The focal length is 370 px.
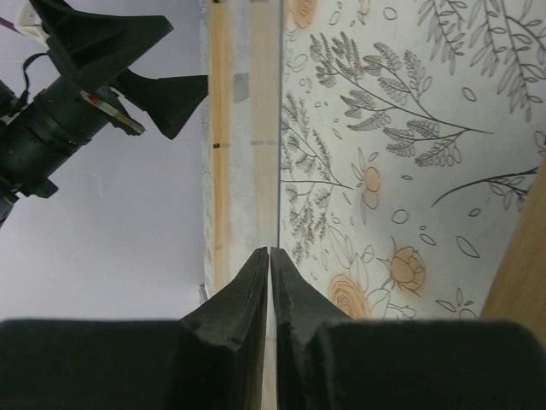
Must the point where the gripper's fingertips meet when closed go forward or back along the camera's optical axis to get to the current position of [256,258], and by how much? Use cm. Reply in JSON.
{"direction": "back", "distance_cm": 2.3}

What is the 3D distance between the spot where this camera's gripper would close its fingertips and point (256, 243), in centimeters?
17.4

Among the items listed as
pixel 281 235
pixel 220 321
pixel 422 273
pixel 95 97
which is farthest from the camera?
pixel 95 97

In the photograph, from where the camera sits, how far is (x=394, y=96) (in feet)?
0.440

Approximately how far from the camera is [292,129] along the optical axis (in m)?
0.222

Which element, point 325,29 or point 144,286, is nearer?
point 325,29

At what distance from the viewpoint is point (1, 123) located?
1.052ft

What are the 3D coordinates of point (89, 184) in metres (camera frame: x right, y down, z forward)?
(-0.272, -0.031, 0.542)

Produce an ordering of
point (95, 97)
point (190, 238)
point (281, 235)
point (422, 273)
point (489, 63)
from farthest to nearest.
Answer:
point (190, 238), point (95, 97), point (281, 235), point (422, 273), point (489, 63)

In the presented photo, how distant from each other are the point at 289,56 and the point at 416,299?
15.0 cm

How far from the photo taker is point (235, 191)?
1.193ft

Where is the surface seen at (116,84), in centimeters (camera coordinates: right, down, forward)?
(-15.8, -12.1, 37.0)

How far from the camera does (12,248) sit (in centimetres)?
55.0

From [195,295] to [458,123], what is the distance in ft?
2.253

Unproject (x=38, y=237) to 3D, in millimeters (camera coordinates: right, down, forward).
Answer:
(-358, 49, 557)

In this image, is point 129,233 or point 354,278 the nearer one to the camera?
point 354,278

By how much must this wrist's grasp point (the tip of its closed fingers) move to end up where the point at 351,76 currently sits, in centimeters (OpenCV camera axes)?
(3.5, -7.5, 0.8)

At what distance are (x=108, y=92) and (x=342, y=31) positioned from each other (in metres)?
0.230

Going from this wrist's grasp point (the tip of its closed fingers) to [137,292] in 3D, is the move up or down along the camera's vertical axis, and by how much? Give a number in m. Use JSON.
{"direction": "down", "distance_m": 0.142}

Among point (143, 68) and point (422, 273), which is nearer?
point (422, 273)

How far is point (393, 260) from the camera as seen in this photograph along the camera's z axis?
14.5cm

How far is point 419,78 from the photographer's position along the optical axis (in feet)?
0.400

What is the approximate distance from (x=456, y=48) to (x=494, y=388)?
0.341 ft

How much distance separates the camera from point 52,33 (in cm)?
28.0

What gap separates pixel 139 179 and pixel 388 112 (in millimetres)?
494

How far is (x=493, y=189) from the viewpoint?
0.331ft

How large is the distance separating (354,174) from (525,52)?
0.083 meters
